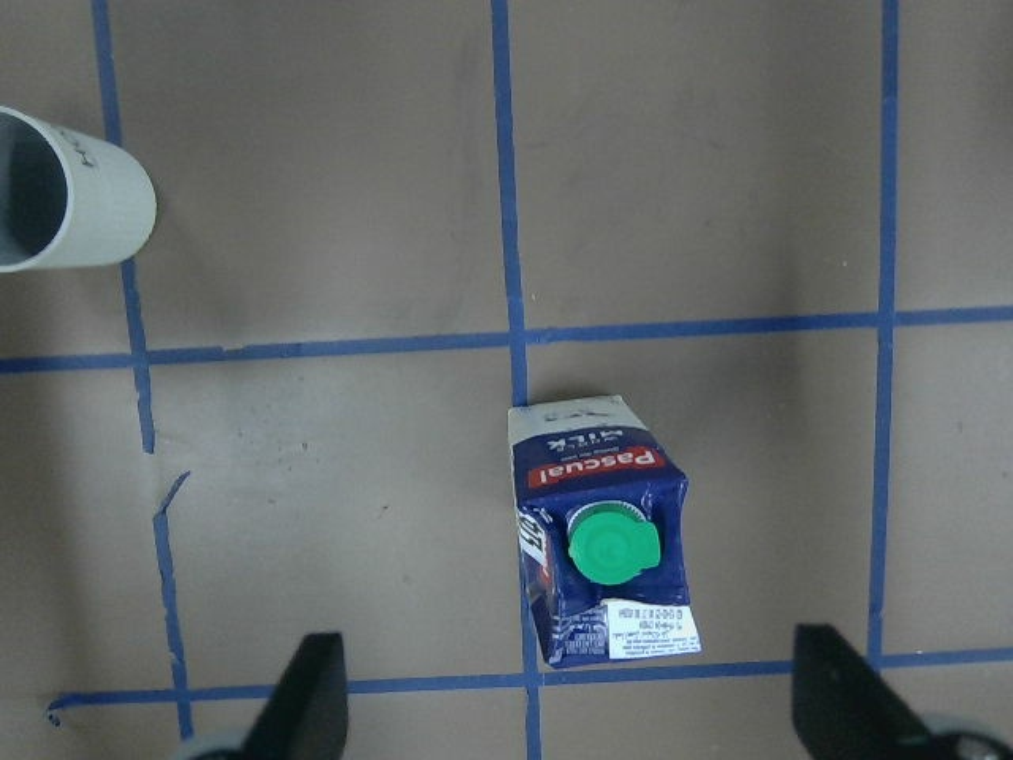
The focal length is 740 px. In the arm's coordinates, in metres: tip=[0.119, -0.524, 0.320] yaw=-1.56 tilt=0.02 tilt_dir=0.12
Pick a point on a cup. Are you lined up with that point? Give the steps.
Cup: at (75, 193)
Going straight down, the gripper lands at: (540, 485)
Error right in the image ≈ -0.230 m
Error up in the image ≈ 0.138 m
Image right, in the arm's axes = (cos(yaw), sin(yaw)) = (cos(-1.56), sin(-1.56)) = (0.011, -1.000)
Image up, in the arm's axes = (-sin(yaw), cos(yaw)) = (1.000, 0.011)
Move = error right · image right + error up · image up = -0.230 · (0.011, -1.000) + 0.138 · (1.000, 0.011) = (0.135, 0.232) m
New position = tip + move = (0.119, -0.524) + (0.135, 0.232) = (0.254, -0.292) m
Length of the move = √(0.135² + 0.232²) = 0.268 m
Lined up (within 0.02 m)? 0.268 ≥ 0.02, so no
